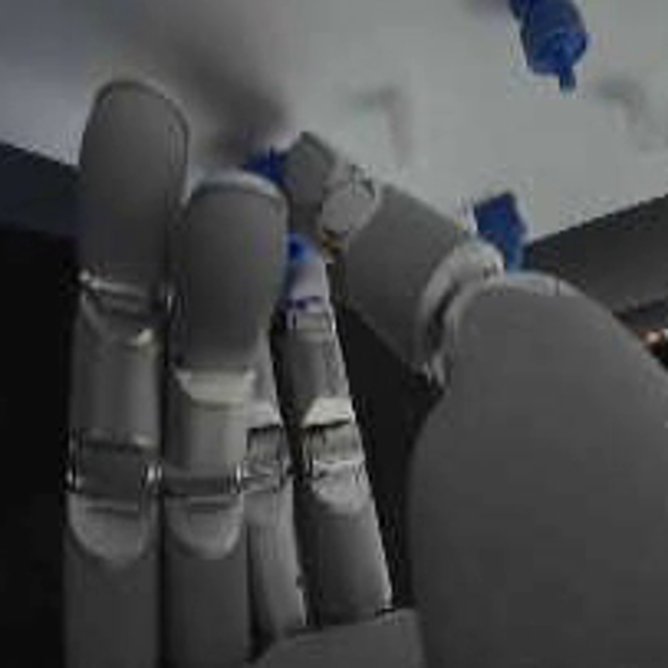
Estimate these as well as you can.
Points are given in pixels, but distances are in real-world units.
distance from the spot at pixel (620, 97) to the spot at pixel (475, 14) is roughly 6cm
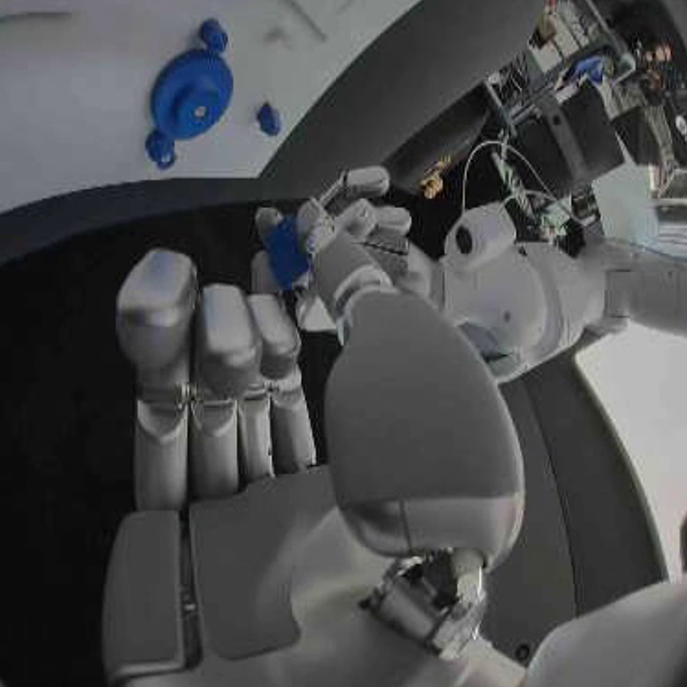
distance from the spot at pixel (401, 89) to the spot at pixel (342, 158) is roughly 16cm
